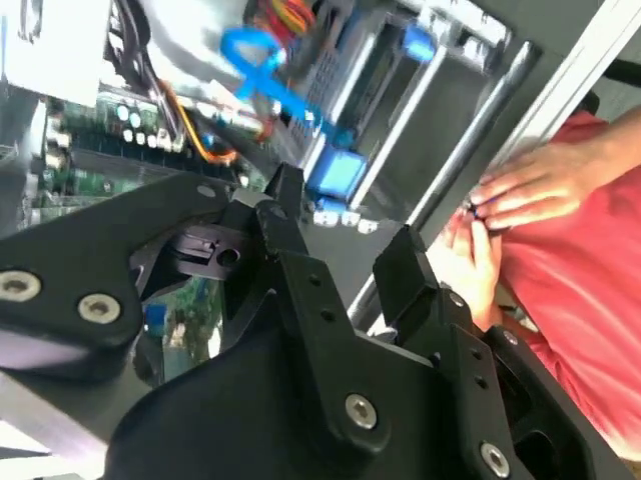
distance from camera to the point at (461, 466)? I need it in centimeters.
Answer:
6.4cm
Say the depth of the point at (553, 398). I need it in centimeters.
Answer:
9.3cm
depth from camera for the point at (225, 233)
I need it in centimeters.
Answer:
10.0cm
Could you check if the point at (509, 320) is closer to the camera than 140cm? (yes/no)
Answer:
yes
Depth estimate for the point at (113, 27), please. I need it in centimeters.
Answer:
20.1cm
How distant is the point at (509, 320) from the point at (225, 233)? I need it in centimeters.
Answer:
80.5cm
